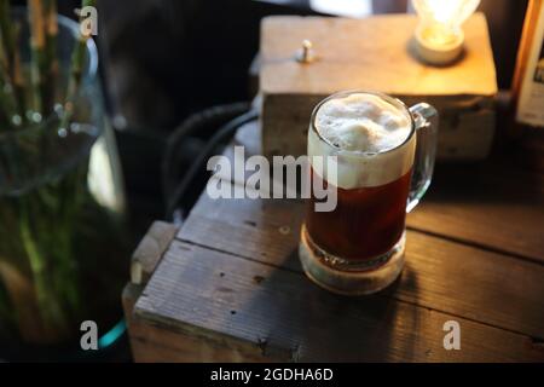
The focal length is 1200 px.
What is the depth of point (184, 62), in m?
1.26
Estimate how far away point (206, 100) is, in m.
1.30
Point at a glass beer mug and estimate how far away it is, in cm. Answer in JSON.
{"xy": [366, 188], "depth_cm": 80.3}
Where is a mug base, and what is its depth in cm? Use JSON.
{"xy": [346, 275], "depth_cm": 86.2}
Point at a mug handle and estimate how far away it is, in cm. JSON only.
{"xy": [423, 151], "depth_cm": 86.3}
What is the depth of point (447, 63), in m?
0.91
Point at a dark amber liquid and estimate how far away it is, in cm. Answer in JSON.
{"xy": [360, 220], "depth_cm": 82.4}
